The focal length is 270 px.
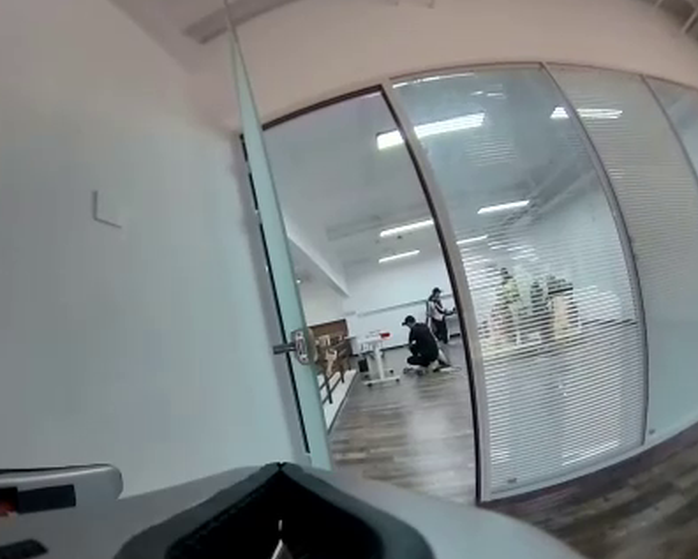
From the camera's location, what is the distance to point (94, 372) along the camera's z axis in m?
0.356

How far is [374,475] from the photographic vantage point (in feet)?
4.882

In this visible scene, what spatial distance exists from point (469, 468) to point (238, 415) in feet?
4.829

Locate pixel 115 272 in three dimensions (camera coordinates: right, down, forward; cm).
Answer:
(-54.7, -4.2, 48.7)

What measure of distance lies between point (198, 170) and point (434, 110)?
125.1cm

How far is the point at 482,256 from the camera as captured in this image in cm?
126.3

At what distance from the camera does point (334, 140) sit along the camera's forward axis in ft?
9.936

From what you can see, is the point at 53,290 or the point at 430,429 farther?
the point at 430,429

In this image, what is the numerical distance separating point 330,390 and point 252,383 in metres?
2.715

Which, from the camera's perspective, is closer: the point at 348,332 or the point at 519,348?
the point at 519,348

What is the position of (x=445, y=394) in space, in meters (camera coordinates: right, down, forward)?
(1.189, 1.306, 2.990)

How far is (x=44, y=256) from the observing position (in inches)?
12.30

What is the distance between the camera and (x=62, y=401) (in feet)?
0.879

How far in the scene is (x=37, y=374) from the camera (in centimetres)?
23.9

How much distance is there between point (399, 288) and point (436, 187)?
126.44 inches

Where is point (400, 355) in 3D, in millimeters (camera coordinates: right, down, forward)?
(886, 1221, 4332)

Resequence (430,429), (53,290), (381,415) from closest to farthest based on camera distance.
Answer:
(53,290) < (430,429) < (381,415)

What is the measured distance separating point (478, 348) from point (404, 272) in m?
3.349

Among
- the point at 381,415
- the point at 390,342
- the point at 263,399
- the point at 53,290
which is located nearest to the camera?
the point at 53,290

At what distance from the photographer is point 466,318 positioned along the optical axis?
1210mm

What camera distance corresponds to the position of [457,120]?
54.64 inches

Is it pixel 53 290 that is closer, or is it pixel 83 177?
pixel 53 290

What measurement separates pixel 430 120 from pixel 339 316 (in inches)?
133.73
